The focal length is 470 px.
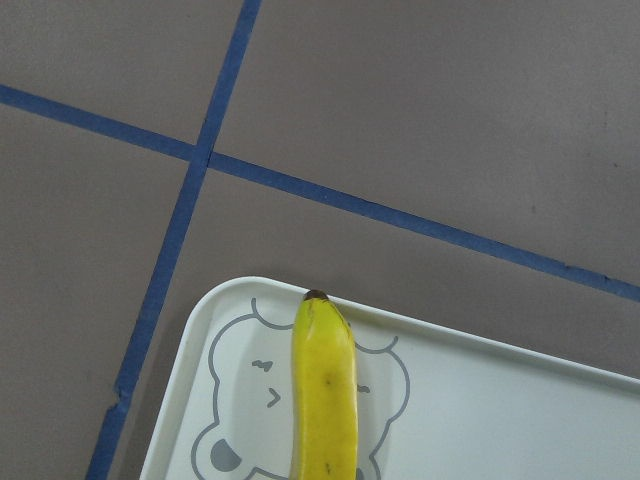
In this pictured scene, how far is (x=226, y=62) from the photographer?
27.2 centimetres

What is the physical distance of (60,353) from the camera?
235 mm

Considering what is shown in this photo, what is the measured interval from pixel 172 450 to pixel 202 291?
0.268 feet

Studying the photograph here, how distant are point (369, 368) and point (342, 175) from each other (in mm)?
112

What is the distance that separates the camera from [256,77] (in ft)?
0.897

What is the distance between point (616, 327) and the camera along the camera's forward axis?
0.970 ft

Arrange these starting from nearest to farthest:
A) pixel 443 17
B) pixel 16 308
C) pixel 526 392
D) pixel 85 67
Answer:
pixel 16 308 < pixel 85 67 < pixel 526 392 < pixel 443 17

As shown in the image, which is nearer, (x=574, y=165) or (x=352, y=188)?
(x=352, y=188)

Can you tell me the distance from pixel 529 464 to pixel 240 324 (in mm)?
188

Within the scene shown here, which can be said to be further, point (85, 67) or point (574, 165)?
point (574, 165)

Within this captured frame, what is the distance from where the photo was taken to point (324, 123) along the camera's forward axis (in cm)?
27.8

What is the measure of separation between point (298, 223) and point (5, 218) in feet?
0.499

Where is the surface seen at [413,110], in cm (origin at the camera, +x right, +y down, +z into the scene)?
(5.8, -8.2, 29.0)

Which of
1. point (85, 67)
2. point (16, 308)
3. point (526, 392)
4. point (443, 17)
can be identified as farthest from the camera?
point (443, 17)

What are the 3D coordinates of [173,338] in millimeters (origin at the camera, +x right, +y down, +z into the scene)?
(-77, 51, 246)

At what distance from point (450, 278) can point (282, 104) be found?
14.4 cm

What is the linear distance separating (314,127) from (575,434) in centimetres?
24.2

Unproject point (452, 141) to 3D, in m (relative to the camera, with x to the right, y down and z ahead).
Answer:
(0.083, -0.063, 0.292)

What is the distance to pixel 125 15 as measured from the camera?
26.4cm

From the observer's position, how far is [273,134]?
271 millimetres

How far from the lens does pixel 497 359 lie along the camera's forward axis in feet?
0.908

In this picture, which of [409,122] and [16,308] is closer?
[16,308]

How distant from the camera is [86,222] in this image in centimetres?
24.6
